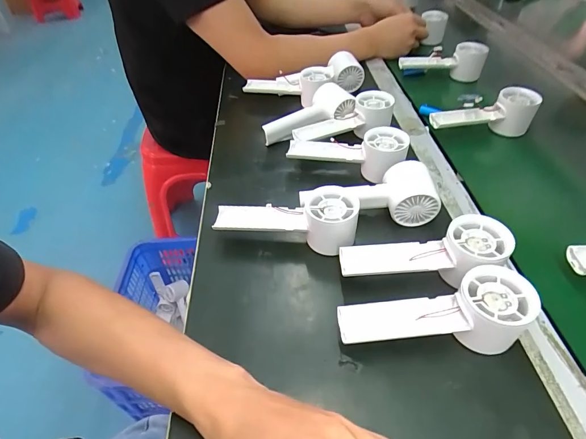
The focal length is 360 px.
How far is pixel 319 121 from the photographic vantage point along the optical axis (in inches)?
21.32

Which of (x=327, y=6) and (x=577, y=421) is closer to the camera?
(x=577, y=421)

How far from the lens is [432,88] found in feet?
2.476

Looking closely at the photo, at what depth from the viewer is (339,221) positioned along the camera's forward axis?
364mm

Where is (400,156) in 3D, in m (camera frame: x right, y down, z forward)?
(0.136, -0.080, 0.455)

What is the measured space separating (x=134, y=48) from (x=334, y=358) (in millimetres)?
729

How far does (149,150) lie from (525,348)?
103.1cm

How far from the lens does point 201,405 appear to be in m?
0.243

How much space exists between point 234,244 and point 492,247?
0.905ft

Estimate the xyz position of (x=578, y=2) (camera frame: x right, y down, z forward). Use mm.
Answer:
(930, -708, 1170)

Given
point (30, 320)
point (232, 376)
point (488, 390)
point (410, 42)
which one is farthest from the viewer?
point (410, 42)

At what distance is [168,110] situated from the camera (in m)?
0.827

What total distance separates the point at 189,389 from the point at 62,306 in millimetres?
146

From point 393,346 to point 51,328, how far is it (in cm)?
30.4

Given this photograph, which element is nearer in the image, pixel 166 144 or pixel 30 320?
pixel 30 320

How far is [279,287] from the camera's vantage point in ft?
1.206

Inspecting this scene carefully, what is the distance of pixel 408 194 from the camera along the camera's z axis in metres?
0.394

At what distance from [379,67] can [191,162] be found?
60.8 centimetres

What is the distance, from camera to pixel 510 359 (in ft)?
1.020

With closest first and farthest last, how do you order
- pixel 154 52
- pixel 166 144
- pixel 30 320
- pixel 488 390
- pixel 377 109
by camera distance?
pixel 488 390 → pixel 30 320 → pixel 377 109 → pixel 154 52 → pixel 166 144

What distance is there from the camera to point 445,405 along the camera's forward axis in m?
0.290

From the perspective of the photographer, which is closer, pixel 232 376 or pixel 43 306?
pixel 232 376

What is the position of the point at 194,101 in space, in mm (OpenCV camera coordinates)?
(-199, -238, 725)
